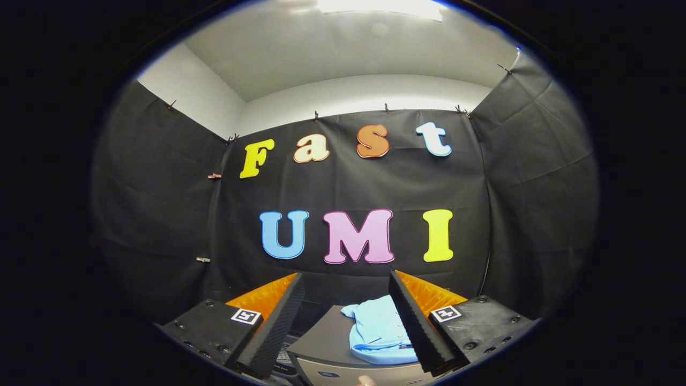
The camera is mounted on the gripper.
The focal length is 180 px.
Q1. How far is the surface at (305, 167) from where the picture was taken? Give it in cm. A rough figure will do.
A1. It's 102 cm away.

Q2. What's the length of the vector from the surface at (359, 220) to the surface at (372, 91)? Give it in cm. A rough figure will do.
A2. It's about 132 cm.

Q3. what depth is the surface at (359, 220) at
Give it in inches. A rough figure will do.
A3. I'd say 34 in.

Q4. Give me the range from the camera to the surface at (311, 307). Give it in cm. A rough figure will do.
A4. 76 cm.

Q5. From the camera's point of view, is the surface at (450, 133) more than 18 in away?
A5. Yep.

